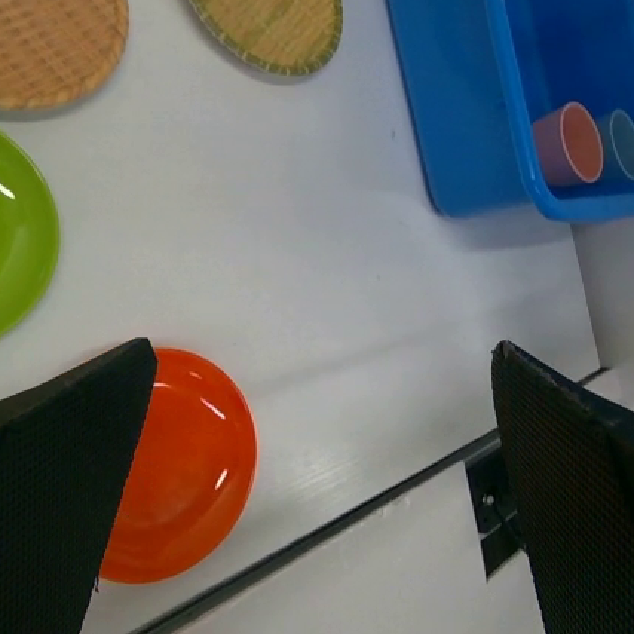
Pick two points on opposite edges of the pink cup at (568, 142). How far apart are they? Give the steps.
Real size ≈ 7.8 cm
Opposite edges: (559, 110), (579, 183)
Apparent size = √((579 − 559)² + (183 − 110)²) = 76 px
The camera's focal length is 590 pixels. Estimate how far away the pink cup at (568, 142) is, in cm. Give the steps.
Depth = focal length × real size ÷ apparent size = 590 × 7.8 ÷ 76 = 60.6 cm
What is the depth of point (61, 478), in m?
0.100
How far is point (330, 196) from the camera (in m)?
0.548
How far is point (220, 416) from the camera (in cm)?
42.9
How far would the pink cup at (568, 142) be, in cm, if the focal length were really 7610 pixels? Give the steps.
Depth = focal length × real size ÷ apparent size = 7610 × 7.8 ÷ 76 = 781.0 cm
